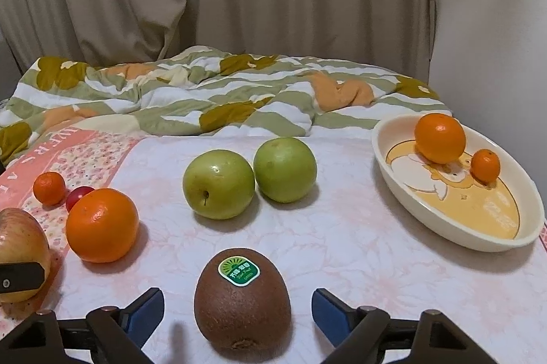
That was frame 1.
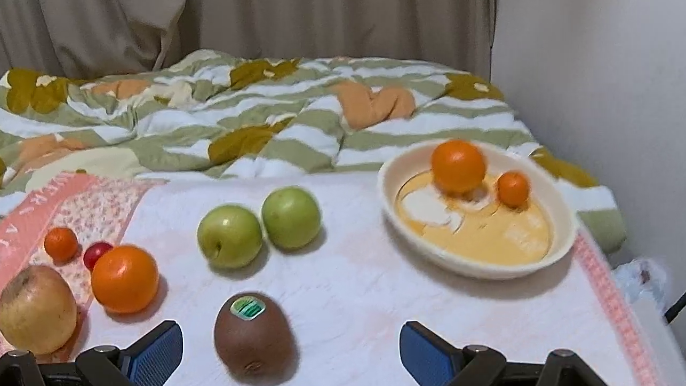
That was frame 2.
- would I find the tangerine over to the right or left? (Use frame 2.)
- right
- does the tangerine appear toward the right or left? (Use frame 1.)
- left
